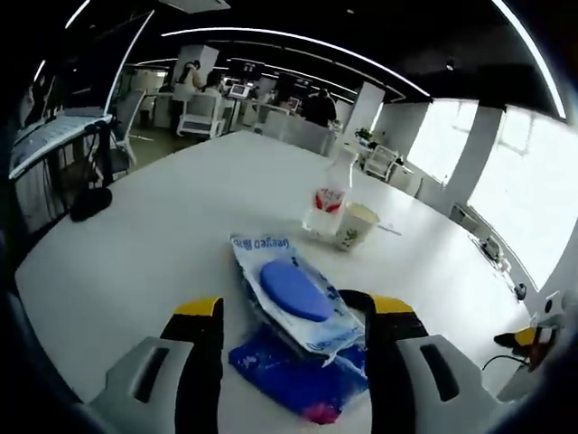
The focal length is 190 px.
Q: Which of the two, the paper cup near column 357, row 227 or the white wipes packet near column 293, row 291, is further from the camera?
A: the paper cup
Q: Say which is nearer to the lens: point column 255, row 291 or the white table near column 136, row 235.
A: point column 255, row 291
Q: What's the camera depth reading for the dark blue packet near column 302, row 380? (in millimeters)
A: 132 mm
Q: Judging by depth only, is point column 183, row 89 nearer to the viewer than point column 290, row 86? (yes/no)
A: yes
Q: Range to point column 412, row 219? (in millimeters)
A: 690 mm
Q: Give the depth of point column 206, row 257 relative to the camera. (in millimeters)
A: 244 mm
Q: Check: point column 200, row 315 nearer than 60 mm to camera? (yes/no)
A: no
